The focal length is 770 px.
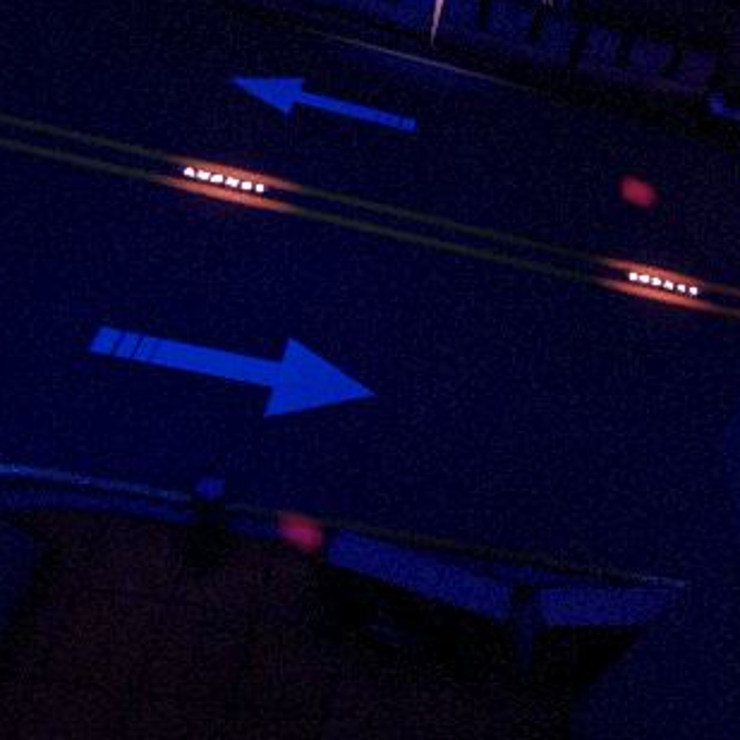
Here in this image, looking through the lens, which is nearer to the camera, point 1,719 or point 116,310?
point 1,719

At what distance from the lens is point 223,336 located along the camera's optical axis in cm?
881

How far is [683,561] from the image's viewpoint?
25.0 feet

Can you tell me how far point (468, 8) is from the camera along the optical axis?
13.3m

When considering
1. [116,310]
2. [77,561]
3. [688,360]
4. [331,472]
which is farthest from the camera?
[688,360]

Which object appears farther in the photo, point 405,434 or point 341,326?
point 341,326

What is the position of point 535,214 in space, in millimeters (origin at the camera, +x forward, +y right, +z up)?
(11143, 2529, 2348)

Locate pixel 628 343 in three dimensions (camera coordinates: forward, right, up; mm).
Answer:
(9612, 3426, 353)

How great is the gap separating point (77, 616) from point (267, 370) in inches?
120

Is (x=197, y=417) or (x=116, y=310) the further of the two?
(x=116, y=310)

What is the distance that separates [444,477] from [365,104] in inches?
277

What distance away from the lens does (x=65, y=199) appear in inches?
389

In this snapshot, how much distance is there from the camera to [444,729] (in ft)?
20.3

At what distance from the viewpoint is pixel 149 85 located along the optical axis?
11.8 meters

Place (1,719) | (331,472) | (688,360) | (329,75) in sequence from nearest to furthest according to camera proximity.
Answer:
1. (1,719)
2. (331,472)
3. (688,360)
4. (329,75)

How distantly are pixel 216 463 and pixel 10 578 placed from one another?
1992mm

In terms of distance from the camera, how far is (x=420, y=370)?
8.86 meters

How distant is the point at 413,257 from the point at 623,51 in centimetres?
685

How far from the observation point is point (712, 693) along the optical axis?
13.1ft

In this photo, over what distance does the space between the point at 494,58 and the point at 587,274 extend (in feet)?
18.3

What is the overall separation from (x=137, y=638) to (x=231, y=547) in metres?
0.99

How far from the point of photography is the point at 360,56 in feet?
43.8

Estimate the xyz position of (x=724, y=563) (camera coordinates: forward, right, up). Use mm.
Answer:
(4102, 2013, -1093)
